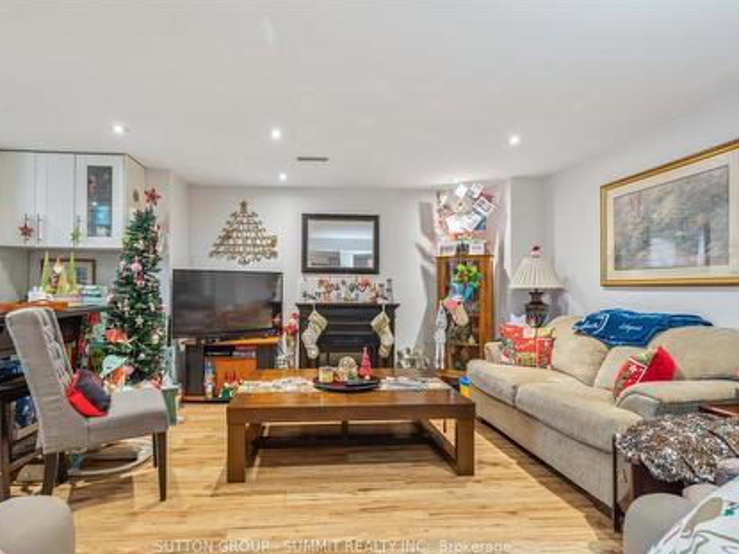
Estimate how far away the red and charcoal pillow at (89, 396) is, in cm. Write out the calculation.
Endpoints: (87, 369), (87, 417)
Actual span ≈ 26.7 cm
Apparent span = 417 - 369 = 48 px
Focal length ≈ 430 px
Distance = focal length × actual span / apparent span = 430 × 26.7 / 48 = 239.2 cm
